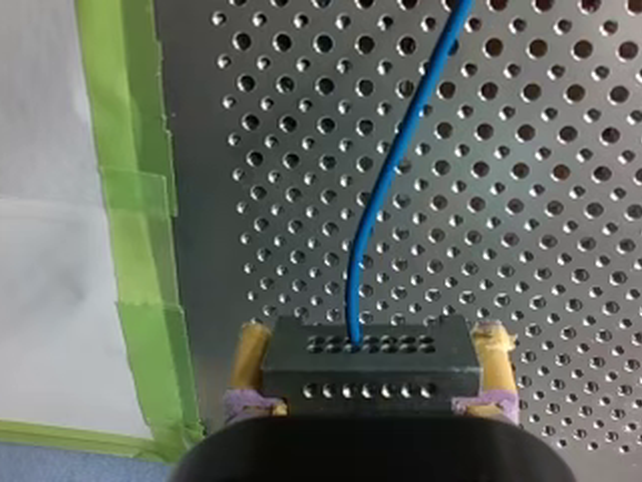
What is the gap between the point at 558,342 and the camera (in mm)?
348

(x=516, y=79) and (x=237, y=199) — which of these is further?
(x=237, y=199)

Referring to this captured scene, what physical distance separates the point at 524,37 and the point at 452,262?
0.407ft

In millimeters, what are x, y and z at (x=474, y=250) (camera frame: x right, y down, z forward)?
(85, 5, 329)

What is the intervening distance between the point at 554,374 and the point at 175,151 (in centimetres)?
25.8

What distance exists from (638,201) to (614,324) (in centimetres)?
7.7

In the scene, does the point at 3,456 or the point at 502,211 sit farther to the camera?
the point at 3,456

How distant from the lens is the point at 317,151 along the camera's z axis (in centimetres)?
31.8

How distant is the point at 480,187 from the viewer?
310 mm

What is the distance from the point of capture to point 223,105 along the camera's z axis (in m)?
0.315

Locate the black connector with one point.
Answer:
(370,356)

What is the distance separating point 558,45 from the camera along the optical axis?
26.9cm

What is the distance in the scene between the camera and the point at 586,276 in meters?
0.325

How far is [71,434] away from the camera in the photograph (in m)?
0.477

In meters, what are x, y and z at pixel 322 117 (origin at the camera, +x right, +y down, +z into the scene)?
(0.001, -0.062, 0.308)

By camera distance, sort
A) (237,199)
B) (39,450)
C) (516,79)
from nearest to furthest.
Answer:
(516,79), (237,199), (39,450)

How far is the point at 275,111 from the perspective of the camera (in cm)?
31.1

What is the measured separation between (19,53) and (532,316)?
0.303m
